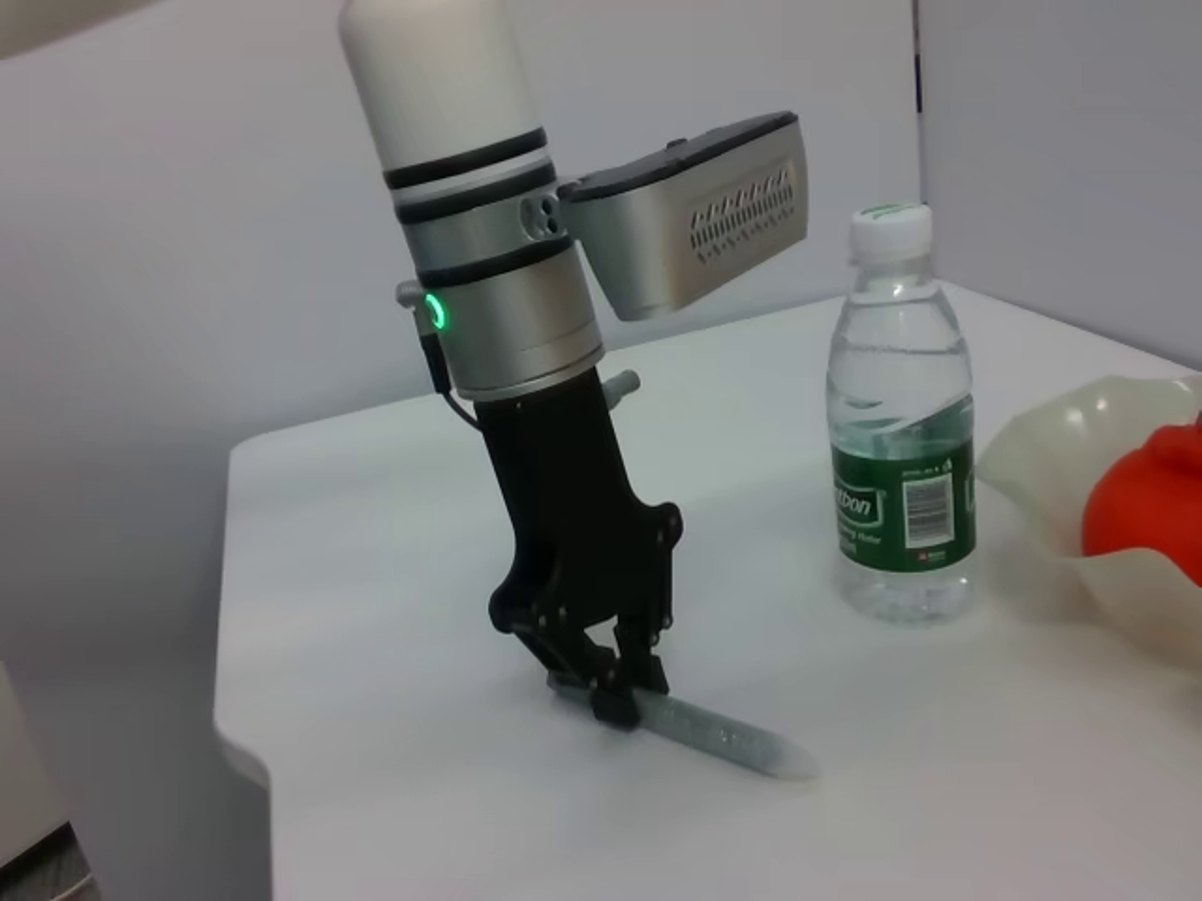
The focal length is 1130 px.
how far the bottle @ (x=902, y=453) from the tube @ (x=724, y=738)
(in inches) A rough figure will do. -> Straight line: 5 inches.
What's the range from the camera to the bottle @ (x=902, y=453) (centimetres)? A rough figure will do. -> Roughly 46 centimetres.
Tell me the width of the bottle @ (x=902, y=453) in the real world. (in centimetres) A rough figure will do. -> I'd put it at 6 centimetres.
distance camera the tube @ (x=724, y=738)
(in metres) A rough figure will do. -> The tube @ (x=724, y=738) sits about 0.43 metres away.
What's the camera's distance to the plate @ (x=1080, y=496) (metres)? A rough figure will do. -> 0.53 metres, roughly.
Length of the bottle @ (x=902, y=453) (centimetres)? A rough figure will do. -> Looks like 18 centimetres.
